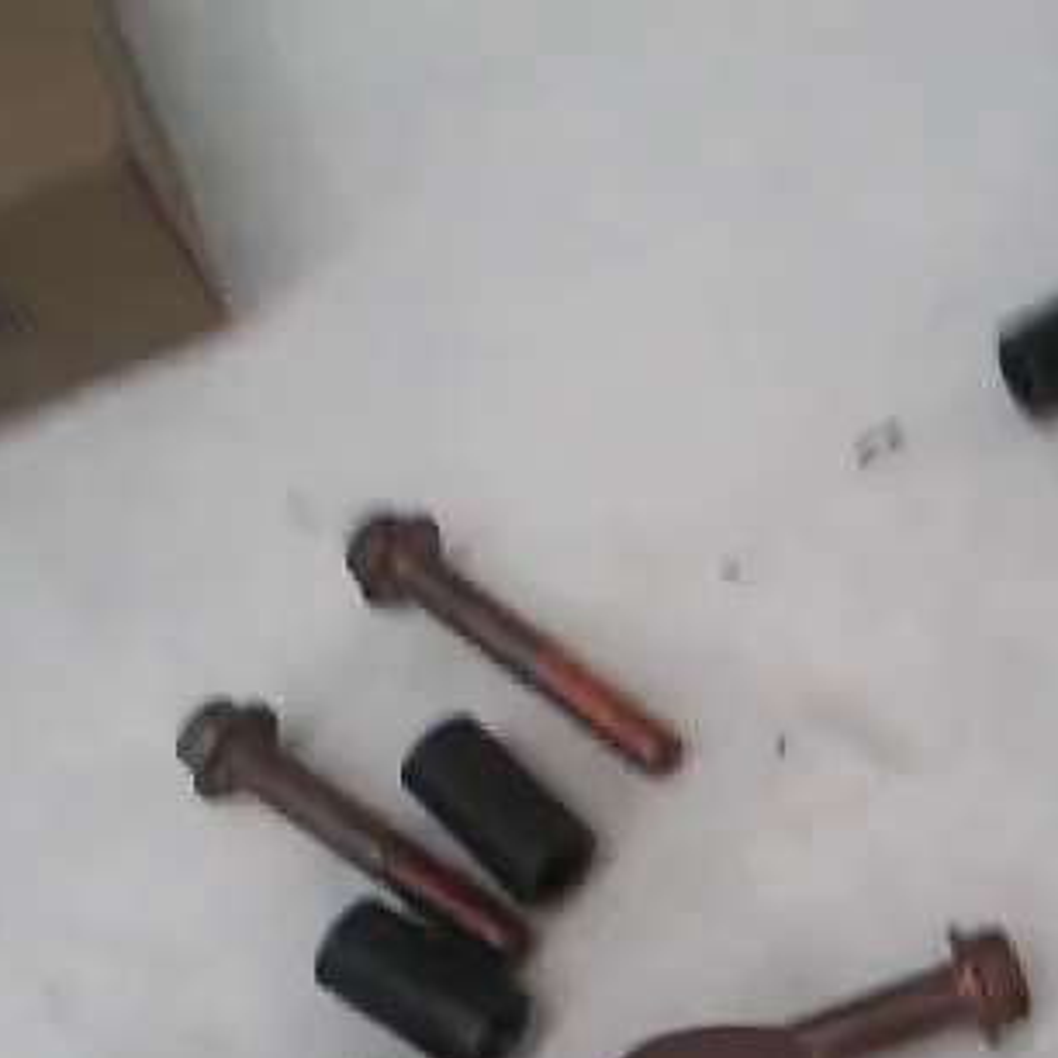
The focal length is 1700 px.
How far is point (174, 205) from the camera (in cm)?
33.7
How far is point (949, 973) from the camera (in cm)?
27.4
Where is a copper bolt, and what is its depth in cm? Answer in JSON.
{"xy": [399, 561], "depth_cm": 31.5}
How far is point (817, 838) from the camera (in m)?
0.30
